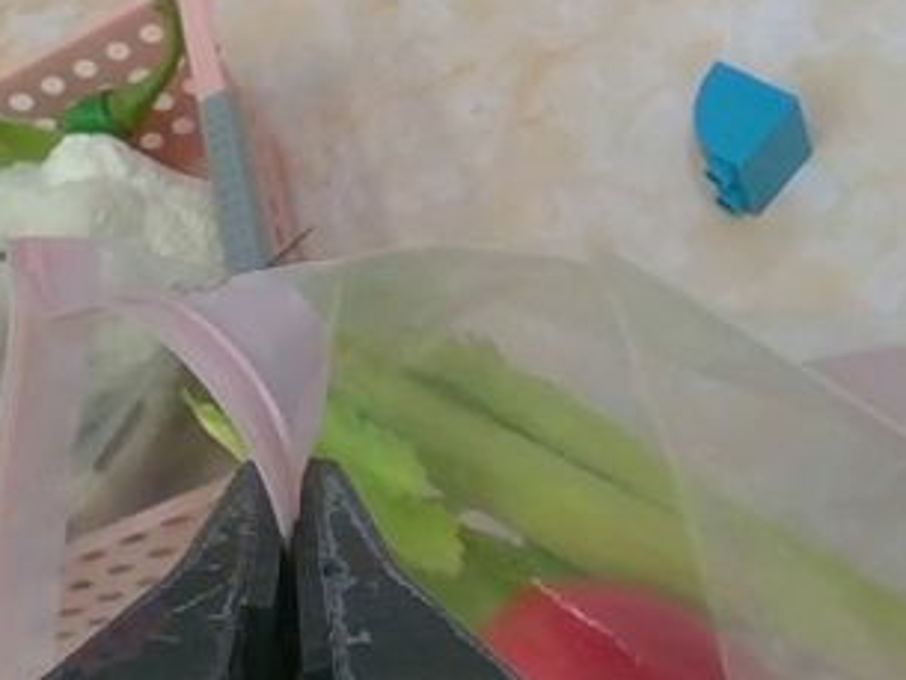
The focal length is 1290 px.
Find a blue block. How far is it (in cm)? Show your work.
Pixel: (750, 123)
Edges: (753, 78), (753, 212)
Span in pixels = 212 - 78 = 134 px
Actual span ≈ 4.2 cm
Distance from the camera = focal length * actual span / span in pixels = 1290 * 4.2 / 134 = 40.4 cm
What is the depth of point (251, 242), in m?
0.395
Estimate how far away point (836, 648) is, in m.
0.315
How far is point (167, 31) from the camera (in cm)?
47.8
